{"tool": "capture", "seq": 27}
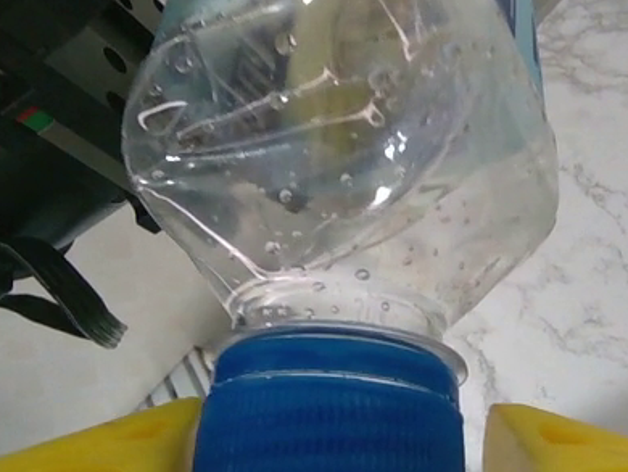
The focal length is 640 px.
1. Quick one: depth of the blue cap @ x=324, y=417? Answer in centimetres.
7.1 centimetres
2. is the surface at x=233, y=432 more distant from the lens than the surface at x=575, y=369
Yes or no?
No
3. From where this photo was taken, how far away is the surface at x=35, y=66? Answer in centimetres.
11.1 centimetres
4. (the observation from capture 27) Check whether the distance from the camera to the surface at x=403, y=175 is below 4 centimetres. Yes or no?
No
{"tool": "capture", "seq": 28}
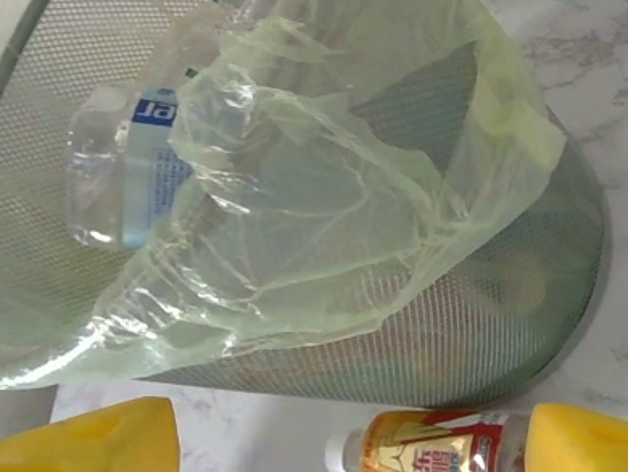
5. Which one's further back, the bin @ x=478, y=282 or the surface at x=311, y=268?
The bin @ x=478, y=282
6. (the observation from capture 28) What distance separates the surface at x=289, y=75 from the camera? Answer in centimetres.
15.0 centimetres
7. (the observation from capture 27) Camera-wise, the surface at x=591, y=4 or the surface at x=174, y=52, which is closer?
The surface at x=174, y=52
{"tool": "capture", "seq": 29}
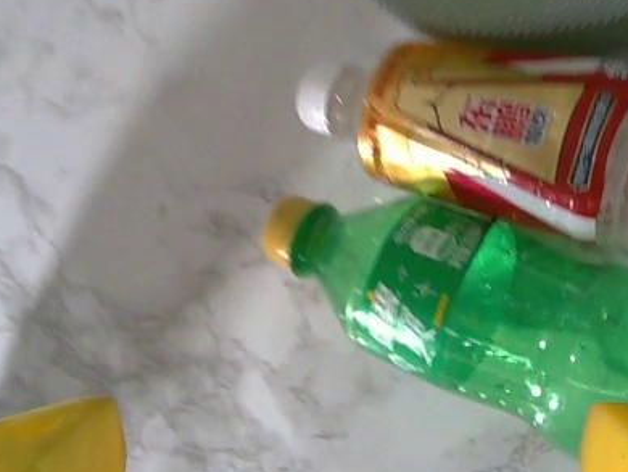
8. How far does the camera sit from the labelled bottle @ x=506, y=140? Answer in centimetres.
19.6 centimetres
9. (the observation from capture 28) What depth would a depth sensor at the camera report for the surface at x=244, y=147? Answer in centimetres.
15.4 centimetres
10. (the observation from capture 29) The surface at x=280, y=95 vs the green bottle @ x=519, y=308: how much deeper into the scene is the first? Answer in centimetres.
12.3 centimetres
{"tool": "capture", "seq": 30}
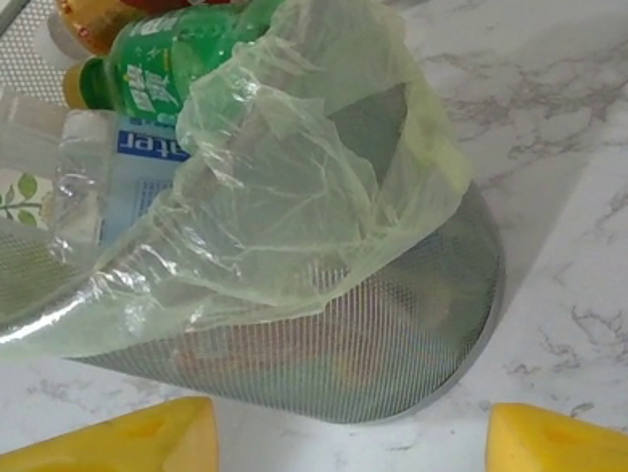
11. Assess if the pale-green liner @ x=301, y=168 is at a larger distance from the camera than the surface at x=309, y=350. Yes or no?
No
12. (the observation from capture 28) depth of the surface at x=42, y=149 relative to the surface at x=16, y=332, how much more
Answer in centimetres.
8.9 centimetres
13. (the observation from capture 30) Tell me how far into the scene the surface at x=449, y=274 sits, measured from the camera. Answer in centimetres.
35.9 centimetres
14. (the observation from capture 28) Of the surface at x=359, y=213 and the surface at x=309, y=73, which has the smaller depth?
The surface at x=309, y=73
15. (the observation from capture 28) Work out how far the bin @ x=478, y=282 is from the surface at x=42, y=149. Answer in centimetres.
25.0 centimetres
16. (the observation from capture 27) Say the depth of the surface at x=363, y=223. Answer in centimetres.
7.9 centimetres
